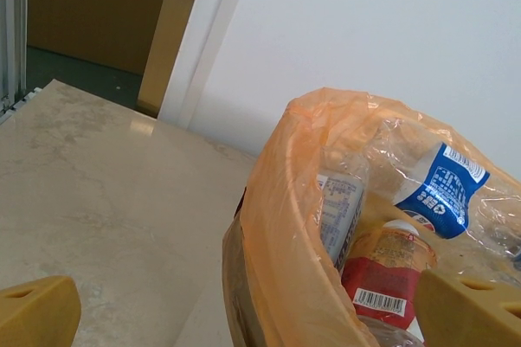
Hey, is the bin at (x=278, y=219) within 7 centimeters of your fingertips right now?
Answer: yes
